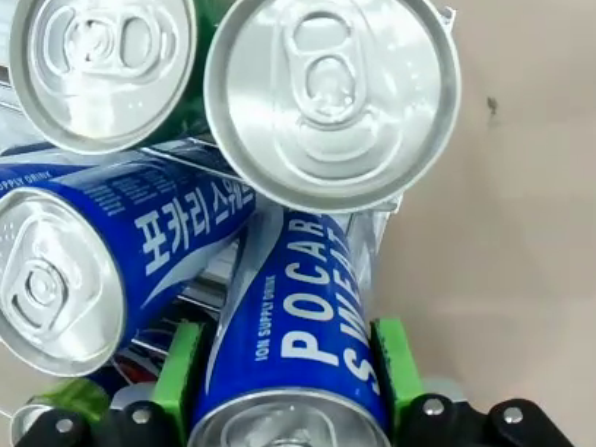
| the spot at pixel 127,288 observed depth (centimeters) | 12.1 |
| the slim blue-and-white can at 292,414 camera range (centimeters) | 10.9 |
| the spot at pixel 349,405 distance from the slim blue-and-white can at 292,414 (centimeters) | 1.2 |
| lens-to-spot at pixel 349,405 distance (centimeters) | 10.7 |
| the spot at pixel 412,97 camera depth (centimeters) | 10.3 |
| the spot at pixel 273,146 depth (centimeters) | 10.7 |
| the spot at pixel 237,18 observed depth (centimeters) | 10.2 |
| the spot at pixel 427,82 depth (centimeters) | 10.2 |
